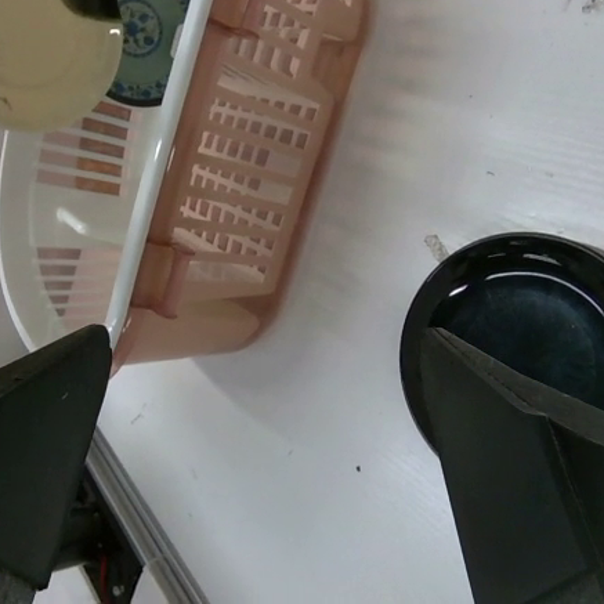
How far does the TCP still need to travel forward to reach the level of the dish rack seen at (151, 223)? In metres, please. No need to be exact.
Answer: Around 0.15 m forward.
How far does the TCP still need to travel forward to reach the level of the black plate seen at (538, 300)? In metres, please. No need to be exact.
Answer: Around 0.10 m forward.
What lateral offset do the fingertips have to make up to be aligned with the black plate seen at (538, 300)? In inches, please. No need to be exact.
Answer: From here, 6 in right.
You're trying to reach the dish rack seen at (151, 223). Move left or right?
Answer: Left, judging by the image.
